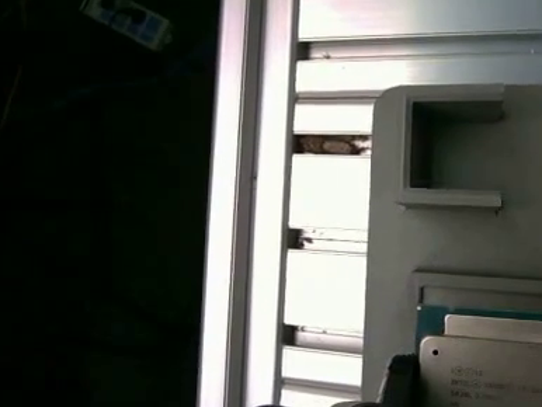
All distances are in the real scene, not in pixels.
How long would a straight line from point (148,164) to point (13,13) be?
~49.5 cm
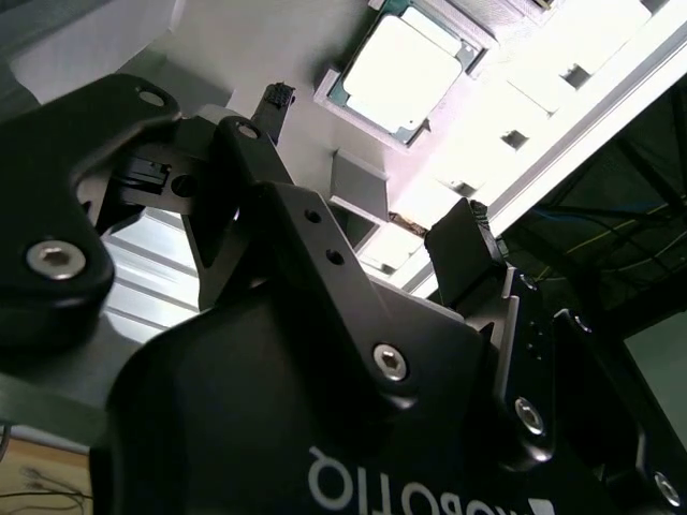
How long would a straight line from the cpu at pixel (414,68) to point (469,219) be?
~8.7 cm
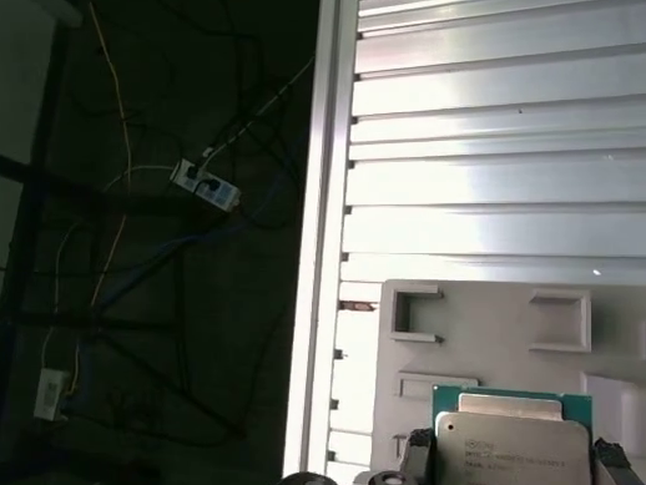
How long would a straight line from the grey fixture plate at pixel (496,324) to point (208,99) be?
~132.4 cm
